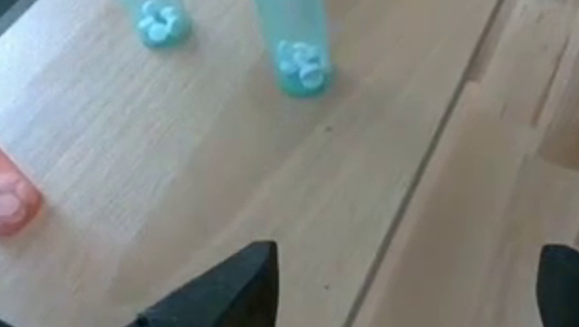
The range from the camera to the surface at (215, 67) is 25.9 cm.
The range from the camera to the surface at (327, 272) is 20.1 cm.
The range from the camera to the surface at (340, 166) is 22.3 cm.
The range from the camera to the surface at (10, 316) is 20.9 cm.
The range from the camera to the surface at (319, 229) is 21.0 cm.
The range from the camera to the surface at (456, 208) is 36.9 cm.
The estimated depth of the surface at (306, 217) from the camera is 21.4 cm.
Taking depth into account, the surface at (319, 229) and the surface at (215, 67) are 8.8 cm apart.
